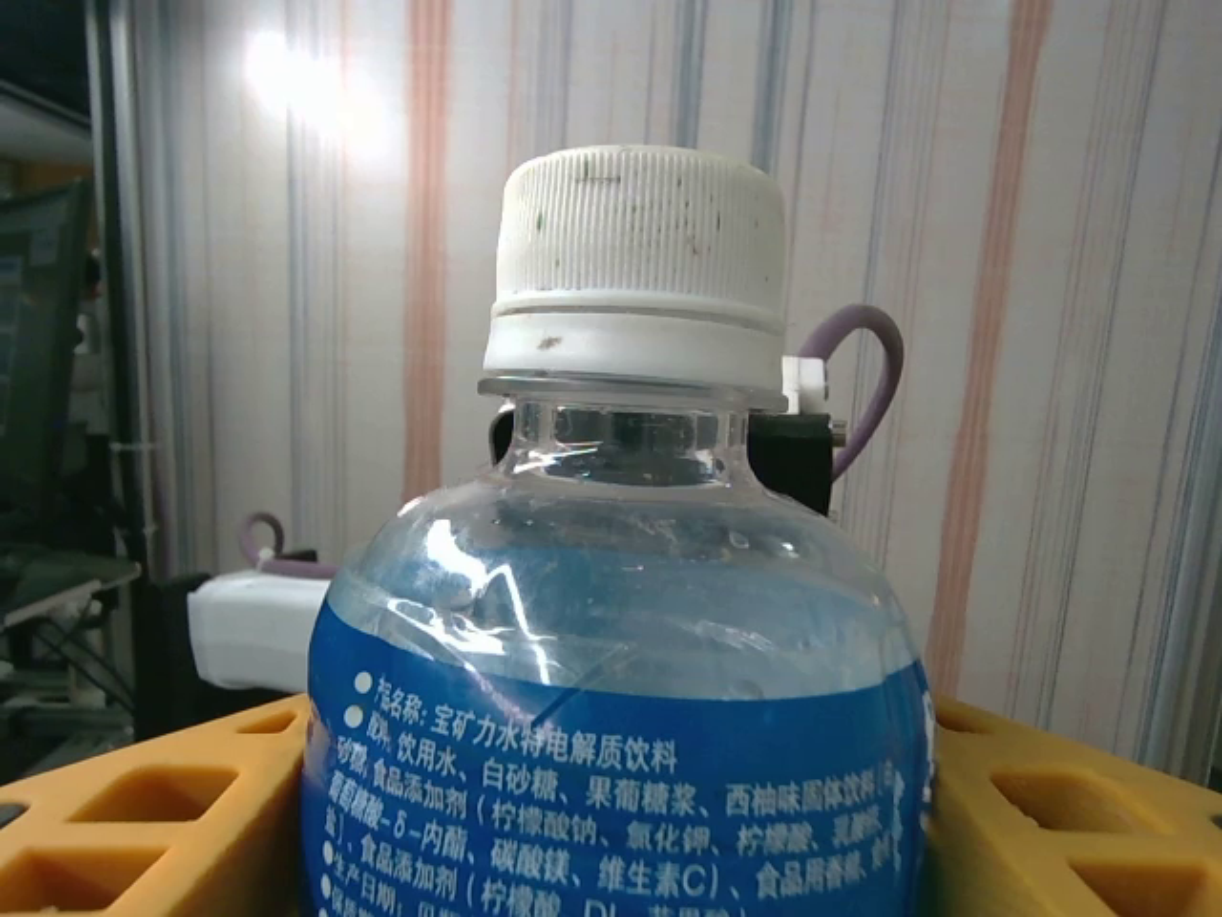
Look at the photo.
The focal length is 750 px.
To place the white cap at pixel column 638, row 253 at the blue-labelled bottle at pixel column 617, row 686, would a person move it down or up in the picture? down
Looking at the gripper camera image, is the white cap at pixel column 638, row 253 wider than 4 cm? (Y/N) N
